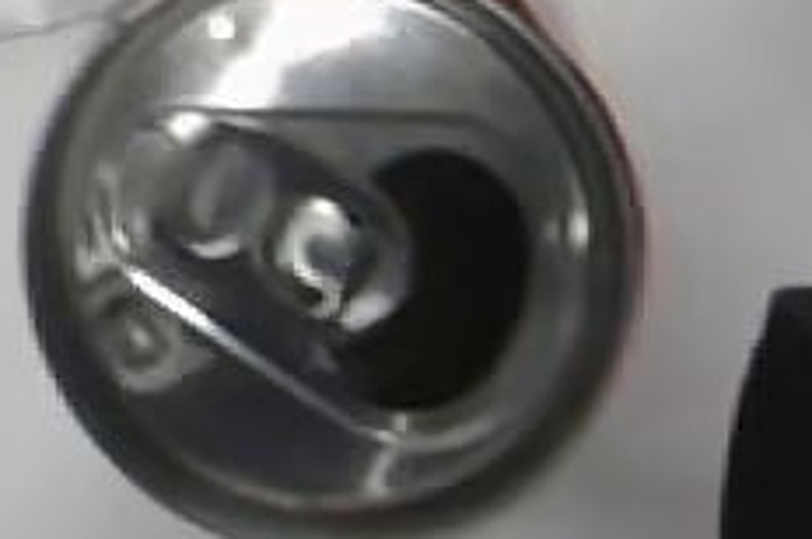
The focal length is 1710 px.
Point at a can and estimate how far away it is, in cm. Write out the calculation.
Position in the image: (337, 222)
Edge pixels: (74, 411), (581, 73)
Size in pixels = √((581 − 74)² + (411 − 73)²) = 609 px
Physical size ≈ 5.3 cm
Depth = focal length × physical size / size in pixels = 1710 × 5.3 / 609 = 14.9 cm
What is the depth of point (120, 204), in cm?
14.9
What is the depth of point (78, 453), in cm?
30.6
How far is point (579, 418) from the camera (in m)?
0.150
